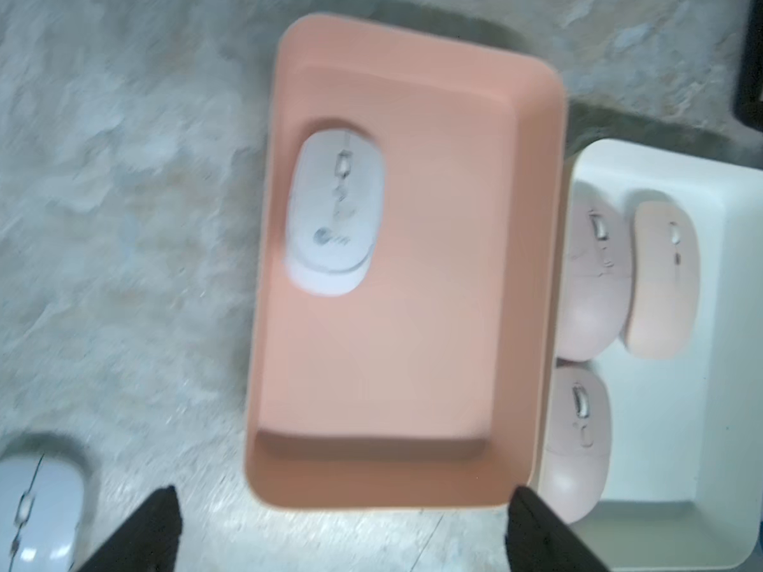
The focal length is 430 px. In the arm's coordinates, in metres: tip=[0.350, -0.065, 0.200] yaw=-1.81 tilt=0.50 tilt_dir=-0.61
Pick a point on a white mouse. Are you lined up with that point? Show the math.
White mouse: pixel (334, 216)
Going straight down, the gripper lands at: (285, 339)
Error right in the image ~ 0.027 m
Error up in the image ~ 0.074 m
Image right, in the arm's axes = (cos(yaw), sin(yaw)) = (cos(-1.81), sin(-1.81)) = (-0.237, -0.972)
Image up, in the arm's axes = (-sin(yaw), cos(yaw)) = (0.972, -0.237)
Move = error right * image right + error up * image up = 0.027 * (-0.237, -0.972) + 0.074 * (0.972, -0.237) = (0.066, -0.044) m
New position = tip + move = (0.350, -0.065) + (0.066, -0.044) = (0.416, -0.109) m
Distance to move = sqrt(0.066**2 + (-0.044)**2) = 0.079 m
Lined up (within 0.02 m)? 0.079 >= 0.02, so no
